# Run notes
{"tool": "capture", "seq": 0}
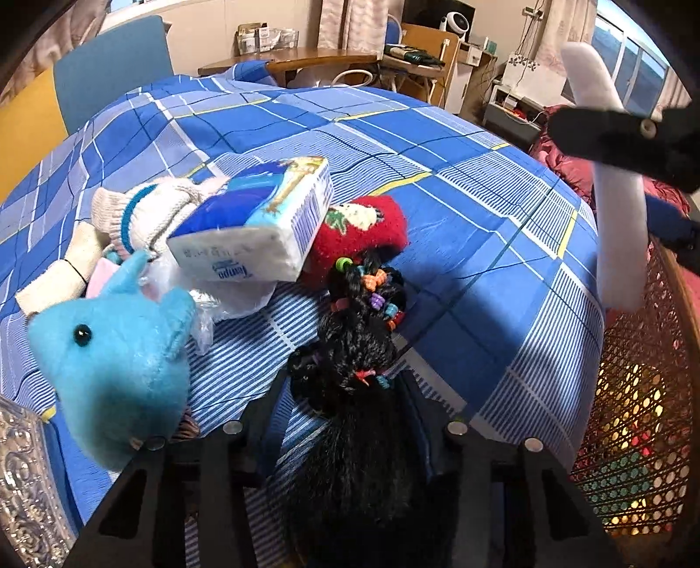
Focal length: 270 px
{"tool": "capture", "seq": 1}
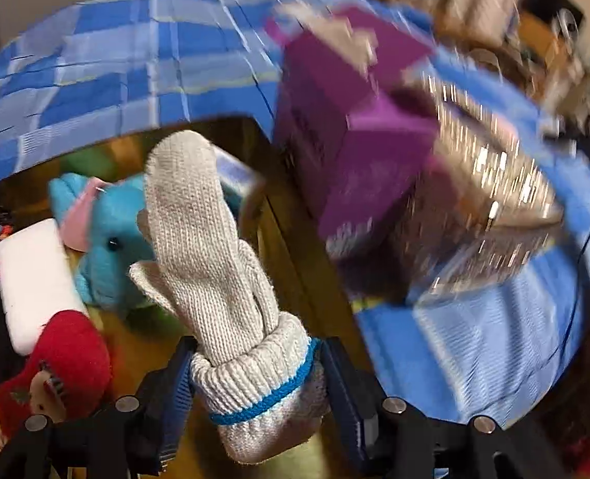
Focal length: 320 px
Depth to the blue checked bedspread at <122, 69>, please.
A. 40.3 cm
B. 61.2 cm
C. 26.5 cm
A.
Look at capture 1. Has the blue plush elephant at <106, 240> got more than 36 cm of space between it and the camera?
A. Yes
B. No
B.
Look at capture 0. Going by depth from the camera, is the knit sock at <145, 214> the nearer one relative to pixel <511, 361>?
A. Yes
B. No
A.
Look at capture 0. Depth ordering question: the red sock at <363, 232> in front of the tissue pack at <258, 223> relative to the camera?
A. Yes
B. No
B.
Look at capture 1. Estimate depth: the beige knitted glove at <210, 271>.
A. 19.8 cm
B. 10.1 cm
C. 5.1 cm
B.
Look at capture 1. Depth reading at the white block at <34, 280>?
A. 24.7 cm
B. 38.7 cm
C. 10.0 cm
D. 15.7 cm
D.
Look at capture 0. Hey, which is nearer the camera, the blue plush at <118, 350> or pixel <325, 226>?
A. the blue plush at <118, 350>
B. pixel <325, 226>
A.
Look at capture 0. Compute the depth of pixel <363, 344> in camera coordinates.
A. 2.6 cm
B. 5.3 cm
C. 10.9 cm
C.
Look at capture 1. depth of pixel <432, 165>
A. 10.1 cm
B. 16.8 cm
B.
